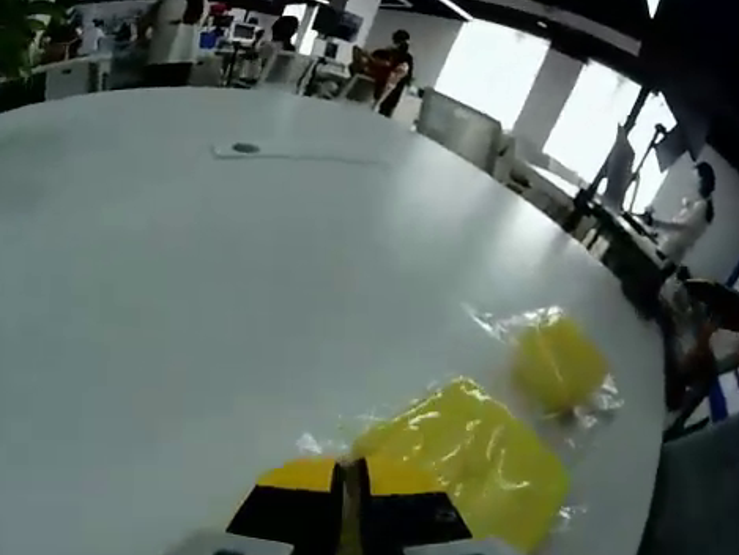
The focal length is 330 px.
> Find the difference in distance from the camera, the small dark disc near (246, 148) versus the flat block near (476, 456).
~29.0 cm.
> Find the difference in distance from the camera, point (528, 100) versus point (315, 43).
~112.9 cm.
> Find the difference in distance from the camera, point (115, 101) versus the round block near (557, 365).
~27.3 cm.
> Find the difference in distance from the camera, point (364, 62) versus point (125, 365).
~231.0 cm.
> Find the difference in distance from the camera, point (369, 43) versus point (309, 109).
~506.0 cm.
